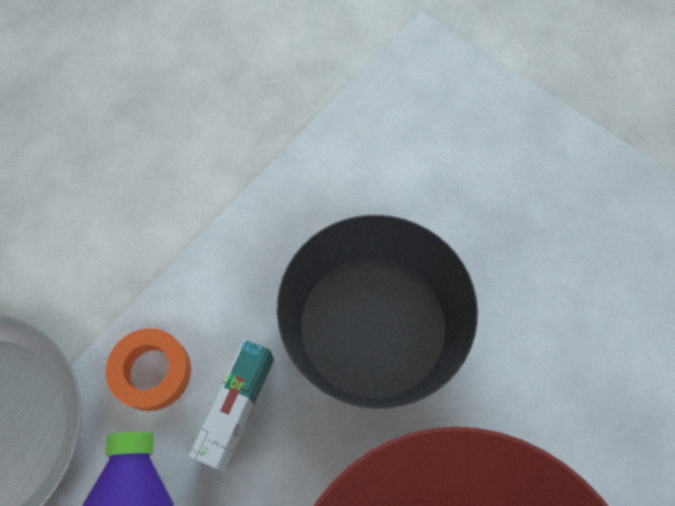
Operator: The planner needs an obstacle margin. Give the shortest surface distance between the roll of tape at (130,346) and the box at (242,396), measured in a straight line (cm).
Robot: 3.0 centimetres.
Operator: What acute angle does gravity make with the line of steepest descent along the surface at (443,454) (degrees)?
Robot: 30 deg.
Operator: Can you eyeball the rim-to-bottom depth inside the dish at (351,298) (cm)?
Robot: 5.1 centimetres.
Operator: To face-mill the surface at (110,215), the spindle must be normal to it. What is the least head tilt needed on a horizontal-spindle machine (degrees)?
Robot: 90 deg.
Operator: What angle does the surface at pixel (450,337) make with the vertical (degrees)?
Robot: 19 deg.
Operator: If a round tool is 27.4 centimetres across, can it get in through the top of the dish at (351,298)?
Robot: No.
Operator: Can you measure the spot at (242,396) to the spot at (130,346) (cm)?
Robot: 9.3 centimetres.
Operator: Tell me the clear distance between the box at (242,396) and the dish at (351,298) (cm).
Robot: 1.2 centimetres.
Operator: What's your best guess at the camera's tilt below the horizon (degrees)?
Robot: 69 deg.
